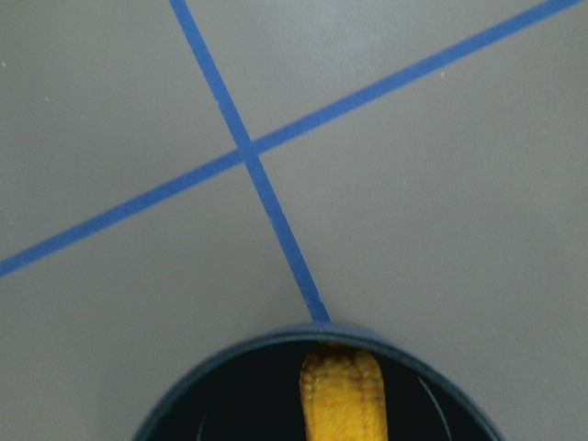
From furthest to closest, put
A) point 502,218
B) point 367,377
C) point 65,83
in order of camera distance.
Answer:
point 65,83
point 502,218
point 367,377

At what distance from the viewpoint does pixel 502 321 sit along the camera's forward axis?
0.875ft

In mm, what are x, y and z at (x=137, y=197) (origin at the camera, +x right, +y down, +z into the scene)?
(-113, -16, 305)

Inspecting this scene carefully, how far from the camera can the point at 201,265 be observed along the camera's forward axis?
293mm

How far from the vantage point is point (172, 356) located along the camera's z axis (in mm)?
287

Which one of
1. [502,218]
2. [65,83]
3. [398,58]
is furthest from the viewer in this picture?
[65,83]

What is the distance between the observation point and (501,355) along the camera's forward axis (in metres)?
0.264

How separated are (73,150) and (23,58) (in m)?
0.091

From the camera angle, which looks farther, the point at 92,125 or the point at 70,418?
the point at 92,125

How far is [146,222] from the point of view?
302mm

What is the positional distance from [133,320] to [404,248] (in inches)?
7.52

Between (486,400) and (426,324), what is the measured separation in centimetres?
5.7

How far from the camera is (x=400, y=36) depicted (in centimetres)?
30.0

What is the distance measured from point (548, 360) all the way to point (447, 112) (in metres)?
0.171

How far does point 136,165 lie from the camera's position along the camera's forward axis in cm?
30.9

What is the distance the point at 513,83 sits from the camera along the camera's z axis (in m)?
0.287

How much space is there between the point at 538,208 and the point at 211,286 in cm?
22.2

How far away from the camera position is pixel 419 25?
0.984 feet

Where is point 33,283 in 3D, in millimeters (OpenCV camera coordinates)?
(-188, 46, 305)

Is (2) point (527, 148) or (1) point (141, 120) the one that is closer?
(2) point (527, 148)

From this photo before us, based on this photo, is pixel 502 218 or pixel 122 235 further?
pixel 122 235

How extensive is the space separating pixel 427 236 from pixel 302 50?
0.523ft

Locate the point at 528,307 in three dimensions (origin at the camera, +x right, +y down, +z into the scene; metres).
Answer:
(0.148, 0.056, 0.266)
